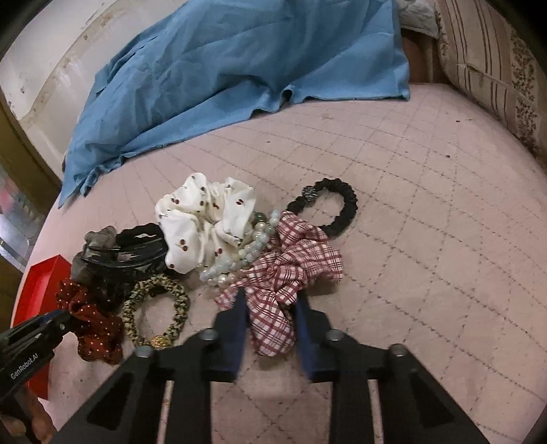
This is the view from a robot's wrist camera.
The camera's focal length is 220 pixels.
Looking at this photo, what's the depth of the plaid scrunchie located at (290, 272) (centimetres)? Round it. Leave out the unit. 11
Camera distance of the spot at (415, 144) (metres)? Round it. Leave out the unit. 0.19
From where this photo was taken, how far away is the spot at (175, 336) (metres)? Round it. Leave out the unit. 0.13
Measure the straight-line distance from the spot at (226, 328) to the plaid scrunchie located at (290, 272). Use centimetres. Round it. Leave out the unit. 5
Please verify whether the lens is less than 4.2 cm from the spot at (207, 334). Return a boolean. false
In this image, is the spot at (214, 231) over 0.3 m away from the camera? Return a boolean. false
